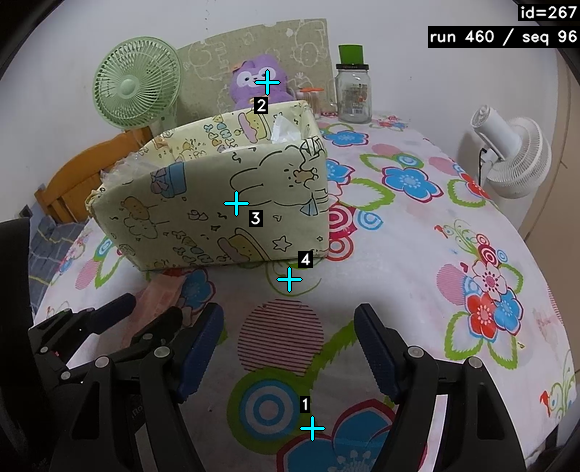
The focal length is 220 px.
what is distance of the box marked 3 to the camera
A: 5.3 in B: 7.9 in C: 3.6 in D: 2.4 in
A

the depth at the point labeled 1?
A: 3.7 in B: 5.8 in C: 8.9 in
A

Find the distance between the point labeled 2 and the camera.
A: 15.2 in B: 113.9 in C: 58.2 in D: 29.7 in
A

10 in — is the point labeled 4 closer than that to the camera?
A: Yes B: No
A

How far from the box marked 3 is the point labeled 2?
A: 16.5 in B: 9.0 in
A

